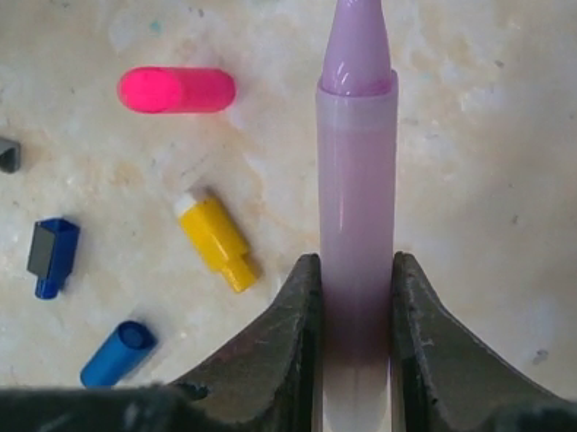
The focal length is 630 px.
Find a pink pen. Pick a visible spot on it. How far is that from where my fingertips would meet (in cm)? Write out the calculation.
Where the fingertips would meet: pixel (363, 267), depth ~ 14.9 cm
Pink pen: pixel (355, 95), depth ~ 10.5 cm
Forward = object depth - fingertip depth = 10.5 - 14.9 = -4.4 cm
Right of the fingertips ~ 0.0 cm
Down from the fingertips ~ -3.4 cm
Straight-line distance = sqrt(forward**2 + right**2 + down**2) = sqrt((-4.4)**2 + 0.0**2 + (-3.4)**2) = 5.6 cm
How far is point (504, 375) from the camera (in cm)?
8.0
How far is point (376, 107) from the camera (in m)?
0.11
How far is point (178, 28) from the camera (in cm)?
23.2
